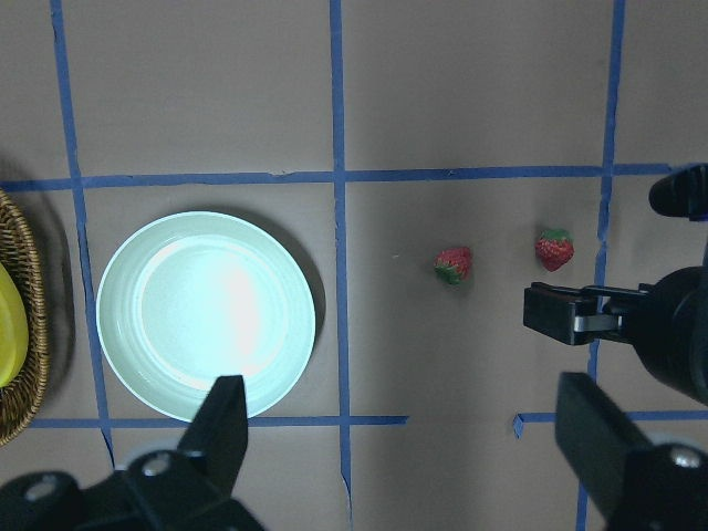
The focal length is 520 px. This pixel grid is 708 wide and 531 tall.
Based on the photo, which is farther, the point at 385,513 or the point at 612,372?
the point at 385,513

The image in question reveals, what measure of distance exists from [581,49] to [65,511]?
0.477 metres

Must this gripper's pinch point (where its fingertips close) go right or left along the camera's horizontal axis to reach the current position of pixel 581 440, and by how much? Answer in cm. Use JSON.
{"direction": "right", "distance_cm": 4.3}

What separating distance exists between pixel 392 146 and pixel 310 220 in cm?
9.8

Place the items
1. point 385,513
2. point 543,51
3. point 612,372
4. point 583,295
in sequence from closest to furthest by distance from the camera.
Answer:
1. point 583,295
2. point 543,51
3. point 612,372
4. point 385,513

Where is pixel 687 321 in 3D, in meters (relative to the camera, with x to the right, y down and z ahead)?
(0.153, 0.027, 0.244)

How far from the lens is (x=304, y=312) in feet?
1.546

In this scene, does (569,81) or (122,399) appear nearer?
(569,81)

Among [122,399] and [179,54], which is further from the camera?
[122,399]

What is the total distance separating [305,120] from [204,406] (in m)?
0.363

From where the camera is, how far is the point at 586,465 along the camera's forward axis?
127mm

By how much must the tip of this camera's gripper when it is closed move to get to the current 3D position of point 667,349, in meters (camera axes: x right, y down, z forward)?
(0.139, 0.004, 0.095)

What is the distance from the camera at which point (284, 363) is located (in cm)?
48.3

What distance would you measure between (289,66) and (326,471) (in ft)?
1.264

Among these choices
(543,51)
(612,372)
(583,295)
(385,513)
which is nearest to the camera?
(583,295)

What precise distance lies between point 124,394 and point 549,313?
0.403 meters

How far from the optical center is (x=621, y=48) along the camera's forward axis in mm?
438

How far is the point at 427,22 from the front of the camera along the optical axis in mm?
435

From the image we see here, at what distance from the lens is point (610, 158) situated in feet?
1.495

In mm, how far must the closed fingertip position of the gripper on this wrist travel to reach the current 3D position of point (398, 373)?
345

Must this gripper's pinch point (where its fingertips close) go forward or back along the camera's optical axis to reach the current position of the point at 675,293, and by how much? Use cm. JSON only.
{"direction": "forward", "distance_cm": 9.9}

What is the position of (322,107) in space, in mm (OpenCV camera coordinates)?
(-35, -135, 449)

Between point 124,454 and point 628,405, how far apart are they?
0.500 meters

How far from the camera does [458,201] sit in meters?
0.464

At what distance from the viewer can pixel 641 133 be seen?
45.1cm

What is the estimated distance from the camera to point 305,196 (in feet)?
1.523

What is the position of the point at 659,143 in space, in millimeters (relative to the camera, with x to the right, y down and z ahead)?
(260, -106, 453)
